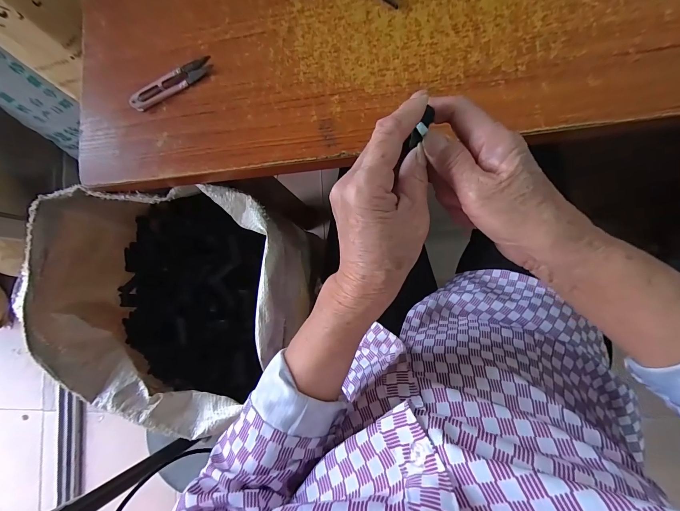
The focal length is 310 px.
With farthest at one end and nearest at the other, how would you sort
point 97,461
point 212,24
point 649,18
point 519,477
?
point 97,461 → point 212,24 → point 649,18 → point 519,477

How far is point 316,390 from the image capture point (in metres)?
0.238

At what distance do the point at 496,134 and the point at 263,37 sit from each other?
293 millimetres

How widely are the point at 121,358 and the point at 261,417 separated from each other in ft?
0.908

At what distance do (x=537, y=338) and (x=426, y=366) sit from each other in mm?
124

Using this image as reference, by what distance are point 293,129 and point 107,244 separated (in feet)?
1.174

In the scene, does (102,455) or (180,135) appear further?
(102,455)

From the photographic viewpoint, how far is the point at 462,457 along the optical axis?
0.591 feet

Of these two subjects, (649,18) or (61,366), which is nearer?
(649,18)

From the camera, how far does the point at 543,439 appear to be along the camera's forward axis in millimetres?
213

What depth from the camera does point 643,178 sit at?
68.7 cm

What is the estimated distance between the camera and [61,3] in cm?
47.1

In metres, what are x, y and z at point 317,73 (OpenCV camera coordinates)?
(-0.024, -0.197, 0.335)

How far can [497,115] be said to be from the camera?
0.302 meters

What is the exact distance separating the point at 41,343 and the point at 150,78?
0.341 metres

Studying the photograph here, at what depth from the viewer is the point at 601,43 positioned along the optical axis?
0.292 m

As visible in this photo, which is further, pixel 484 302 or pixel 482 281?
pixel 482 281

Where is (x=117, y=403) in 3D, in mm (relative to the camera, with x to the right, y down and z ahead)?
(-273, 181, 379)

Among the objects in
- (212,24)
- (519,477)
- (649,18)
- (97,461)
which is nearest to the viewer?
(519,477)

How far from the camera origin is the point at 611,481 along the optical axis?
0.179 metres

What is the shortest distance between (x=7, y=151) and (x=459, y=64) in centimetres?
132.6

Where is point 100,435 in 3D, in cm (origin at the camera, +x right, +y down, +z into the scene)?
(-76.7, 57.5, 98.7)

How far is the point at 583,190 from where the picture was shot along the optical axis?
2.478 feet
